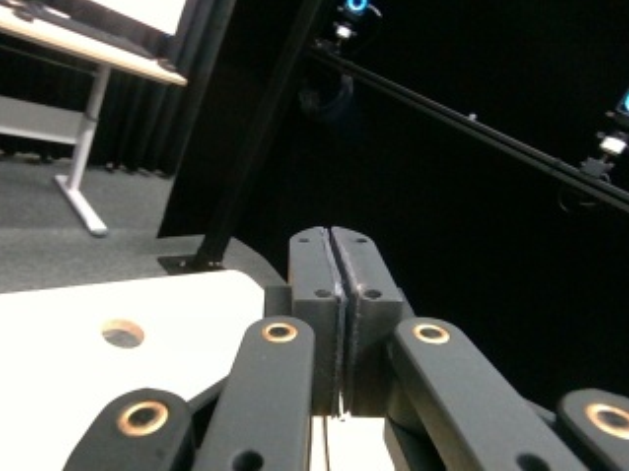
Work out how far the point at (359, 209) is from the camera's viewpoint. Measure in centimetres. Somewhere near 153.0 cm.
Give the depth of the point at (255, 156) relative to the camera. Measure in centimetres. I'd estimate 166.1 cm.
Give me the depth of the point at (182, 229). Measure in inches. That's 67.5 in.
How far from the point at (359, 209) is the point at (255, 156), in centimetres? Around 46.6 cm, point to point.
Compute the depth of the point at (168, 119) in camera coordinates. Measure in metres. About 2.456 m from the camera.
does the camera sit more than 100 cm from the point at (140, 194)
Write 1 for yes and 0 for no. 1
